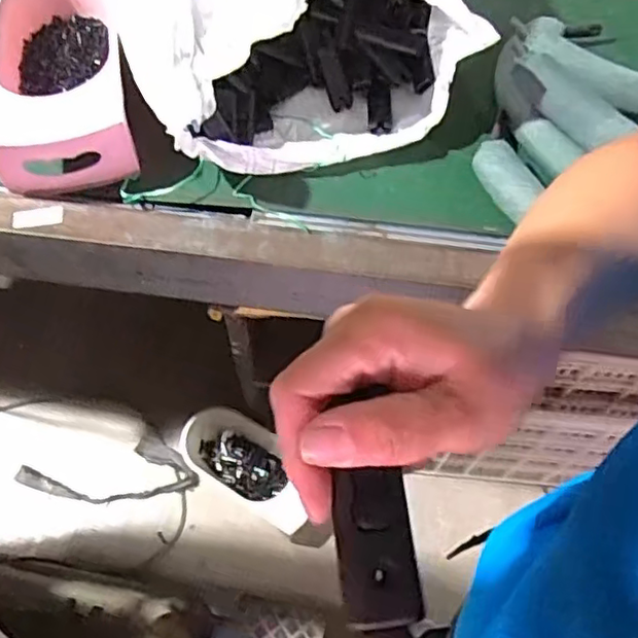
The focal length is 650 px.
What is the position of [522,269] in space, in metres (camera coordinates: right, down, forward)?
(0.092, -0.023, 0.301)

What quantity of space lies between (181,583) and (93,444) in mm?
349

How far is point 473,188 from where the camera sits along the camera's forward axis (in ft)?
2.28

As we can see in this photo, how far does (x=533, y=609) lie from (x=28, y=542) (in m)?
1.19

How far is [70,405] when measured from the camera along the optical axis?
1.44m

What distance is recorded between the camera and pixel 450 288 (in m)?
0.63

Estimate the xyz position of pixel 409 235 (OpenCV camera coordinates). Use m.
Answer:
(0.092, -0.087, 0.673)

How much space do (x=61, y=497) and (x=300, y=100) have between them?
39.06 inches

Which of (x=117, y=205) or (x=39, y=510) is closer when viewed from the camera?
(x=117, y=205)

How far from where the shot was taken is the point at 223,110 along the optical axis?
27.91 inches

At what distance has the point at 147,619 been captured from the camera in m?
1.14

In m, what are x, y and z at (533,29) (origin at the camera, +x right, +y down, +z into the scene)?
(0.242, -0.328, 0.738)

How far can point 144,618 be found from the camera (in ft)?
3.75

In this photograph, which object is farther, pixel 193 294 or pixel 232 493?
pixel 232 493

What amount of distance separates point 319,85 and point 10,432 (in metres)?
1.06

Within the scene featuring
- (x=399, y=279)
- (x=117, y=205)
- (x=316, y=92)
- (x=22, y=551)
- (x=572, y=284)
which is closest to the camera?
(x=572, y=284)

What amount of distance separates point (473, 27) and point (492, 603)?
49.8 centimetres

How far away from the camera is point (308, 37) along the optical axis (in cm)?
75.8

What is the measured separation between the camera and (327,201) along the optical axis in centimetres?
68.9

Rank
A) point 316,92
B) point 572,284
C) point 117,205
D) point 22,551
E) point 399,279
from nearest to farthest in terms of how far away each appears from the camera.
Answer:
point 572,284 < point 399,279 < point 117,205 < point 316,92 < point 22,551

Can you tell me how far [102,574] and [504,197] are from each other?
1.06 meters

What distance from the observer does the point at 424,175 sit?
2.319ft

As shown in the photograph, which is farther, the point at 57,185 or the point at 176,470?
the point at 176,470
